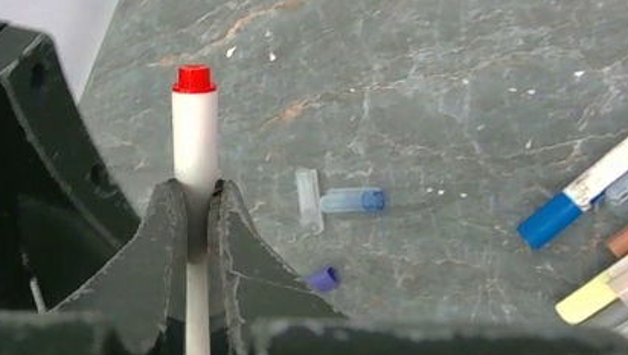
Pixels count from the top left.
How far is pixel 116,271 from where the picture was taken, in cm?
9.1 centimetres
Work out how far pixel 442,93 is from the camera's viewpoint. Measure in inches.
17.0 inches
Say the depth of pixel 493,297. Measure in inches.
14.9 inches
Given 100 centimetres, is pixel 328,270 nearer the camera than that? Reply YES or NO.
YES
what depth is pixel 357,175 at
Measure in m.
0.446 metres
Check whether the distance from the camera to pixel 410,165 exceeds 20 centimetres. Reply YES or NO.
YES
